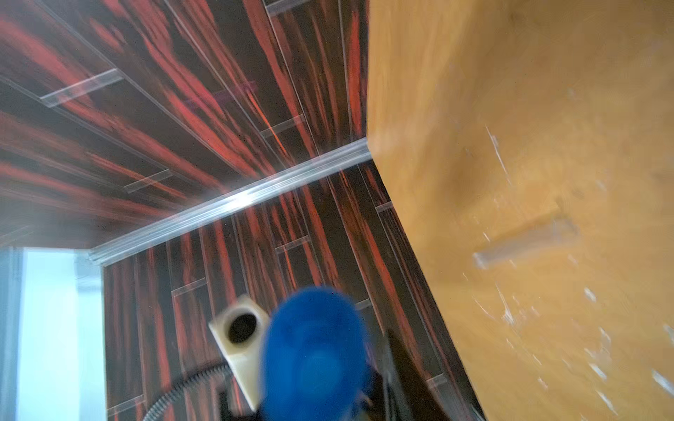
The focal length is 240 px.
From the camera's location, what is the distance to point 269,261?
0.734 meters

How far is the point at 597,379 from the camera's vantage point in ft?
0.629

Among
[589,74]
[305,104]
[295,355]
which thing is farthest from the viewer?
[305,104]

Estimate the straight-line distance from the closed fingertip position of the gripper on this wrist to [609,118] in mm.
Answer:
172

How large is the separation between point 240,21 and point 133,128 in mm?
271

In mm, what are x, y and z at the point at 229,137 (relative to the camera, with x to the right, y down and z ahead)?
(-254, -151, 537)

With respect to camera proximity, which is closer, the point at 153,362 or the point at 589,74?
the point at 589,74

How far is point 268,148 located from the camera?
628 mm

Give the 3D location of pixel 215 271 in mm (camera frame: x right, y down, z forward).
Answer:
(-400, 185, 746)

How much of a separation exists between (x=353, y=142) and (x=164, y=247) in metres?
0.706

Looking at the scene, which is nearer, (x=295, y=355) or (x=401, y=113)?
(x=295, y=355)

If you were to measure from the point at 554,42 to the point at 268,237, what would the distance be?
2.414ft

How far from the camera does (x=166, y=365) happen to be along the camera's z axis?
0.685 metres

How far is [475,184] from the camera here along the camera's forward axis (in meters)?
0.256

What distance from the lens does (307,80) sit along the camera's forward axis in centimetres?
47.7

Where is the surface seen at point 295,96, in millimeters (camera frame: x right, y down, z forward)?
(-96, -222, 501)

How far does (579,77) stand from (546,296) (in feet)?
0.572

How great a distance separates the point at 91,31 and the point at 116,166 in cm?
28.6

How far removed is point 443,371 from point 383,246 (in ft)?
1.096

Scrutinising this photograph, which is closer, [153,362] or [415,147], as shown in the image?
[415,147]

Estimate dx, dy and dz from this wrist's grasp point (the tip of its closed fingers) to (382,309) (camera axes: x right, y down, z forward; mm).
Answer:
(116, 214, 570)

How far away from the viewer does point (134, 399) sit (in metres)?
0.671

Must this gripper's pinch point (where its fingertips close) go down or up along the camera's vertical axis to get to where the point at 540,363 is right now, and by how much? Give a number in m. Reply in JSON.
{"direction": "down", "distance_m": 0.109}

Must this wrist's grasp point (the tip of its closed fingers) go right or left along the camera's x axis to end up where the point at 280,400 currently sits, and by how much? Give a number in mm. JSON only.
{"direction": "left", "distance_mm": 17}

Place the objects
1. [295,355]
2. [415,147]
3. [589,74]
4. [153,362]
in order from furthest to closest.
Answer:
[153,362] → [415,147] → [589,74] → [295,355]

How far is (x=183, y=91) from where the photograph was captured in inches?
15.60

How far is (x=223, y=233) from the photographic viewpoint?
2.541 ft
